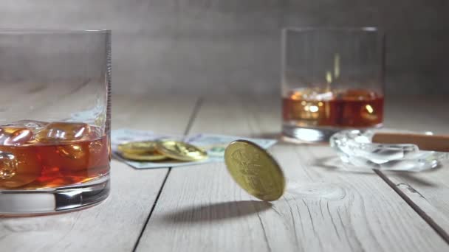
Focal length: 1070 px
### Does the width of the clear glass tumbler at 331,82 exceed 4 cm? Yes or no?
Yes.

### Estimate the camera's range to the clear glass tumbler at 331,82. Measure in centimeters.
81.3 cm.

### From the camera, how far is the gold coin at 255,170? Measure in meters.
0.611 m.

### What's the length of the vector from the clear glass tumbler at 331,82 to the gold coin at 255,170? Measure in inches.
8.7 in.

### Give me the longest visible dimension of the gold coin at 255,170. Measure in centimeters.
4.2 cm.

